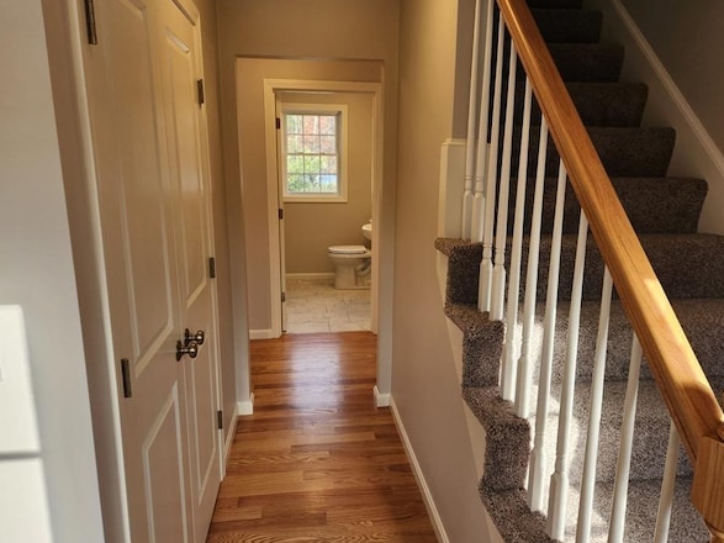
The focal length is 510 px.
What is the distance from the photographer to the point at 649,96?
222cm

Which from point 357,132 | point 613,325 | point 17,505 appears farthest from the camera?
point 357,132

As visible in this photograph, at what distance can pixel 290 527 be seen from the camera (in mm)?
2125

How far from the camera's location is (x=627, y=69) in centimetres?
236

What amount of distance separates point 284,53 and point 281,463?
2110 mm

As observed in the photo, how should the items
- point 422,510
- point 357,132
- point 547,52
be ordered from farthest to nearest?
point 357,132, point 422,510, point 547,52

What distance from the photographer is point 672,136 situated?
81.8 inches

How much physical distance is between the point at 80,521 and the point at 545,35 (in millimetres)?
2666

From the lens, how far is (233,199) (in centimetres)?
277

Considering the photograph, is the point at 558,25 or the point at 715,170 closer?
the point at 715,170

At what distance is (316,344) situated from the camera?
4177mm

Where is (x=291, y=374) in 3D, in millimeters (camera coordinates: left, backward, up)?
(501, -3606, -736)

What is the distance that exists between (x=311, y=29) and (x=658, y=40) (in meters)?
1.64

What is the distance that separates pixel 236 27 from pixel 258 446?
2.17 m

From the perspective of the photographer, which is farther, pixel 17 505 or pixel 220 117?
pixel 220 117

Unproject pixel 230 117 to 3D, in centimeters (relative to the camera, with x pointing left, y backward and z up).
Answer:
(69, -267, 80)

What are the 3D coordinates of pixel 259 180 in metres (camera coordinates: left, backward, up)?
(0.81, -4.04, 0.72)

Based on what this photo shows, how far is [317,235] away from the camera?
6.21 metres

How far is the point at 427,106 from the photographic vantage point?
81.3 inches

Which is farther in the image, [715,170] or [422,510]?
[422,510]

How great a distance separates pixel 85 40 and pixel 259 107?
10.4ft

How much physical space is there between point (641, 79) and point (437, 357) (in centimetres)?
157

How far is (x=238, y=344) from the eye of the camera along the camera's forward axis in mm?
2916
